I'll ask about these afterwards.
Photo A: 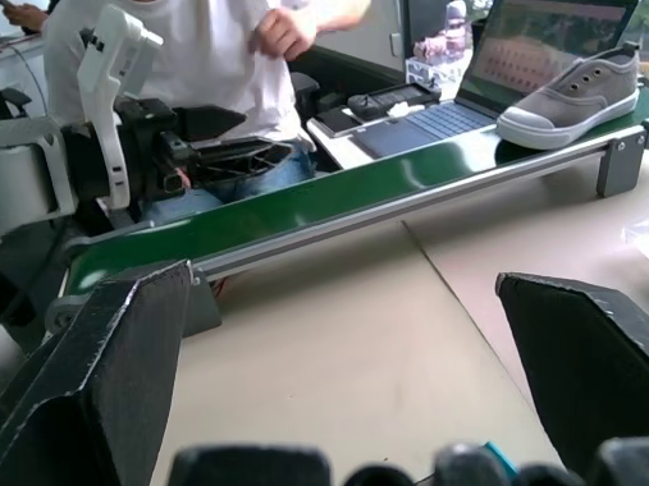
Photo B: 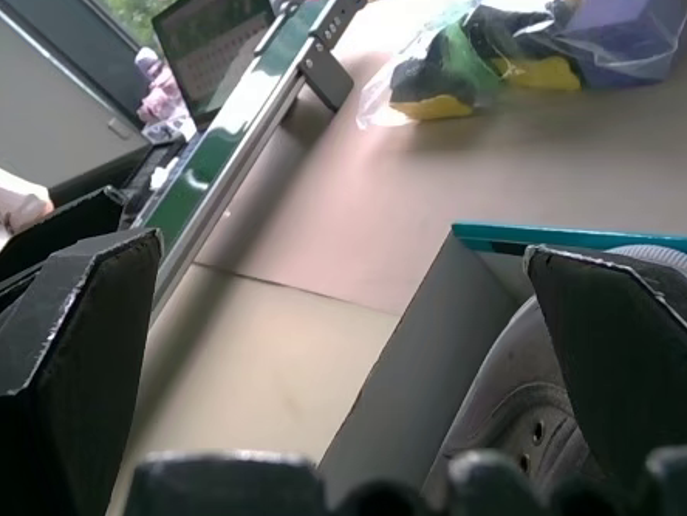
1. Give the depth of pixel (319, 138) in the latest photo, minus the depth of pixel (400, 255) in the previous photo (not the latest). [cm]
12.1
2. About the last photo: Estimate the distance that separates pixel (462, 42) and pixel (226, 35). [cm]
59.8
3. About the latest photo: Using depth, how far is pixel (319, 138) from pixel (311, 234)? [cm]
13.5
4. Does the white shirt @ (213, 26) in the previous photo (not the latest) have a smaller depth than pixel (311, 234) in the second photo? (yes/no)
no
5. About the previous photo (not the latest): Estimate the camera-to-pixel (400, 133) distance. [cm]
100.1
